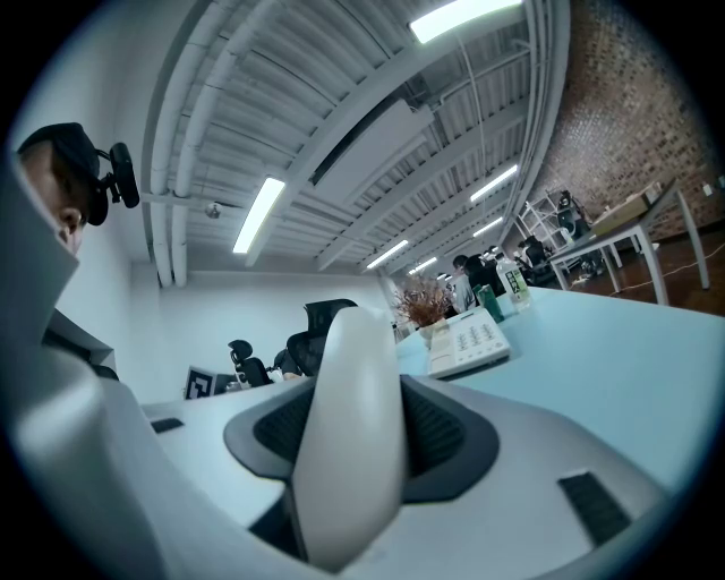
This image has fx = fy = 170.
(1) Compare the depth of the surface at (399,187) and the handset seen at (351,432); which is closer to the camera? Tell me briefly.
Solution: The handset seen at (351,432), I think.
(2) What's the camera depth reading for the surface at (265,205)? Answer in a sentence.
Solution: I'd estimate 152 cm.
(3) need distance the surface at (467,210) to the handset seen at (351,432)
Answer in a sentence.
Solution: They're about 636 cm apart.
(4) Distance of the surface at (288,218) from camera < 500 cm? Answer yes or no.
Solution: Yes
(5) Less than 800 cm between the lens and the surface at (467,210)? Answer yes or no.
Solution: Yes
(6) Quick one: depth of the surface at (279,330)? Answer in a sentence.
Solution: Its depth is about 298 cm.
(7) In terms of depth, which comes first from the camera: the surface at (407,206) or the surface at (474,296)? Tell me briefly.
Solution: Closer: the surface at (474,296)
